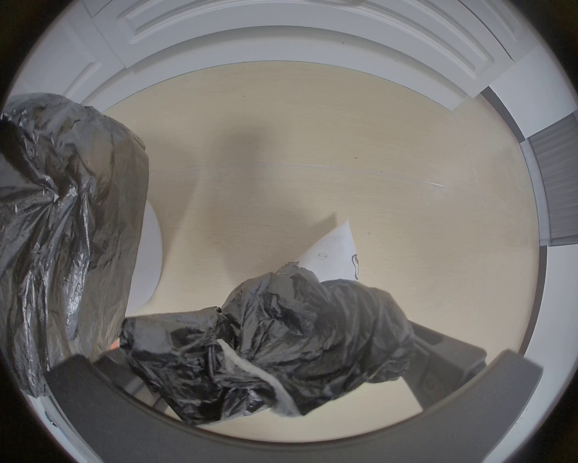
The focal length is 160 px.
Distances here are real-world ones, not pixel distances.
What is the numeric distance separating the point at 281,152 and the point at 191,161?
13.0 cm

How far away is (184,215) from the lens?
180 mm

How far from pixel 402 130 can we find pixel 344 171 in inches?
6.40

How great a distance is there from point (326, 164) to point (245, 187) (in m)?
0.11

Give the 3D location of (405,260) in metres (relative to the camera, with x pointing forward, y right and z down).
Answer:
(0.187, 0.164, 0.041)

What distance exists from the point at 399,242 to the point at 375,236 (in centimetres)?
4.0

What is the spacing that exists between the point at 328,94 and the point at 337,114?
0.05 meters

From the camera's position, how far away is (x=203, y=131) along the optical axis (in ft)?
0.63

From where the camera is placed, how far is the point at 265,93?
0.20 metres

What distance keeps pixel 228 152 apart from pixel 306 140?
4.26 inches

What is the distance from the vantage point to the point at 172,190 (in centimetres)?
18.3

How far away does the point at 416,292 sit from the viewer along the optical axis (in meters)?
0.18

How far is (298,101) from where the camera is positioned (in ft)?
0.66

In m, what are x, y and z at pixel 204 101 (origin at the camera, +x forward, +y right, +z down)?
(0.196, -0.145, -0.222)

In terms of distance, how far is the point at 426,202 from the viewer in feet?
0.65

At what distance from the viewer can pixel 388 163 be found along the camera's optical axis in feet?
0.65

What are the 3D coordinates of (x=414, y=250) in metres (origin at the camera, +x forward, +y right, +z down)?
(0.189, 0.182, 0.027)

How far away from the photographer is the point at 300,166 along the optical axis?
191 millimetres
